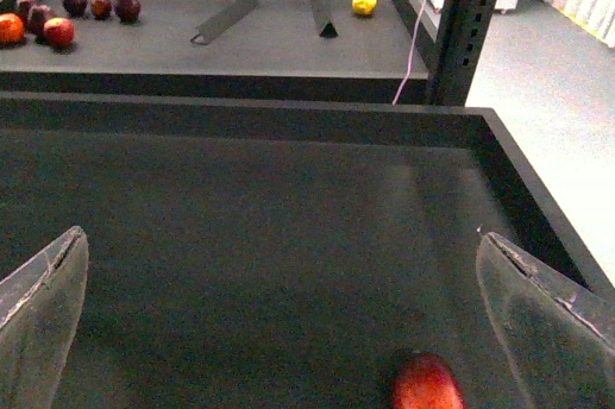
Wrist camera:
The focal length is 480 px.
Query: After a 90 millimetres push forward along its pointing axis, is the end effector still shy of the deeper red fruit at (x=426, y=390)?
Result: Yes
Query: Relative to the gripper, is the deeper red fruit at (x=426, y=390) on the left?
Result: No
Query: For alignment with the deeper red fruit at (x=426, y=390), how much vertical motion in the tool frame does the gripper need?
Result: Down 341 millimetres
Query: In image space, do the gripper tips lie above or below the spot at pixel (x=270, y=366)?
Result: Above
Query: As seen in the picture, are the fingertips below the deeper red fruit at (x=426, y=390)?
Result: No
